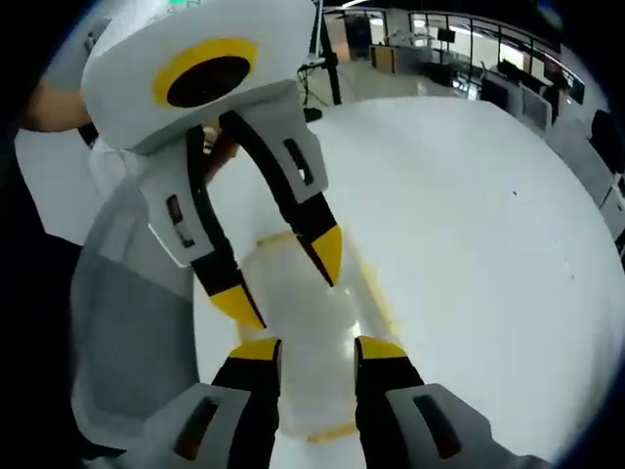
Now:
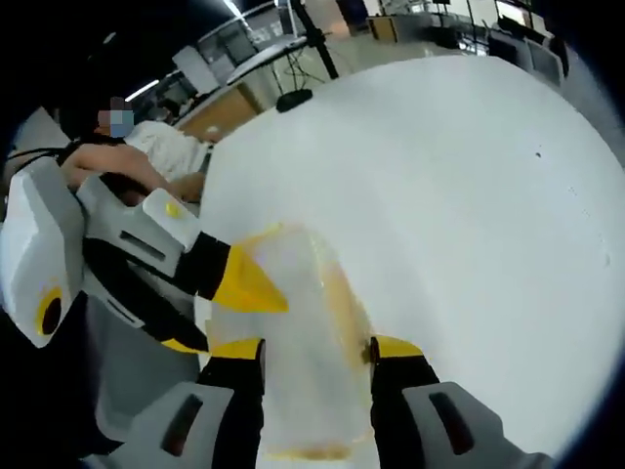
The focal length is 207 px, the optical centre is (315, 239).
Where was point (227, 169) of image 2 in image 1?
[231, 172]
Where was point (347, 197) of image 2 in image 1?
[356, 213]
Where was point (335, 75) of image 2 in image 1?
[338, 100]
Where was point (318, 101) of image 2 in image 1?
[325, 123]
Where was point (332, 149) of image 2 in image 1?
[341, 170]
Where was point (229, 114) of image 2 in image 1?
hidden
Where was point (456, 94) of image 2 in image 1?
[449, 134]
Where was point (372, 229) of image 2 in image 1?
[379, 241]
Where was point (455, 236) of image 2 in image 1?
[445, 251]
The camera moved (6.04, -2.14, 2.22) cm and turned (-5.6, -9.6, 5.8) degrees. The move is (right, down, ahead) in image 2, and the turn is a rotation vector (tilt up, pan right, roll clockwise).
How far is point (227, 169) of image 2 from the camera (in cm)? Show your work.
Same point in image 1: (231, 172)
Lens distortion: too large to triangulate
Depth ≈ 39.9 cm
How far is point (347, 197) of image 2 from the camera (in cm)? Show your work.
Same point in image 1: (356, 213)
Lens distortion: small
Without the rotation = (356, 213) rotated by (5.6, 9.6, -5.8) degrees = (391, 184)
Parallax in x = 391 - 347 = 44 px
Pixels from centre = 391 - 315 = 76 px
Depth = (focal length × move right - pixels from centre × move ahead) / parallax = (207 × 6.04 - 76 × 2.22) / 44 = (1250.28 - 168.72) / 44 = 1081.56 / 44 = 24.6 cm
